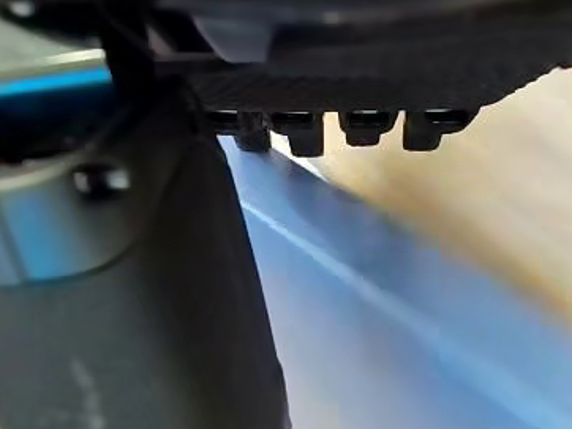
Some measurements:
From the lens, the point at (x=383, y=395) is about 145 millimeters away.
The distance separating the point at (x=0, y=84) and the point at (x=233, y=161) is roughly 85 millimeters.
The distance between the camera and the point at (x=228, y=114) comes out to 91 millimeters.
Relative to the camera, the point at (x=0, y=84) sits at a depth of 55 millimeters.
From the viewpoint of this photo, the point at (x=233, y=161) is 138 millimeters away.
The distance from the point at (x=400, y=235) to the point at (x=332, y=314) is 31 millimeters.
Looking at the point at (x=130, y=171) and the point at (x=400, y=235), what sits nearer the lens is the point at (x=130, y=171).
From where the picture was taken, the point at (x=332, y=314) is about 136 millimeters away.
